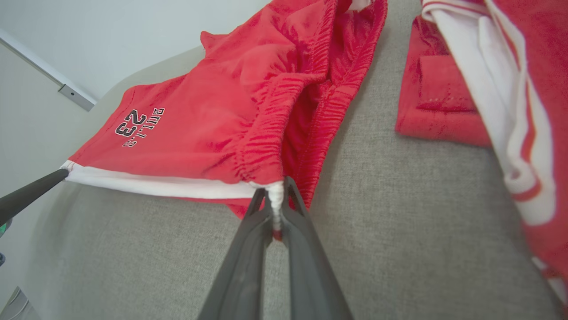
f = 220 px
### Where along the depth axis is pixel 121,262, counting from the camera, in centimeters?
I'd estimate 16.9 centimeters.

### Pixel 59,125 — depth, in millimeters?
Pixel 59,125 sits about 887 millimeters away.

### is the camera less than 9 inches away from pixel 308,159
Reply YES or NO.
YES

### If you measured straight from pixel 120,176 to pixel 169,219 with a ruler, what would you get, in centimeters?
8.4 centimeters or so.

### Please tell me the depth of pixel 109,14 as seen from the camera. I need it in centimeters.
Close to 57.0 centimeters.

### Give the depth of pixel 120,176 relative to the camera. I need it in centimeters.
20.4 centimeters or so.

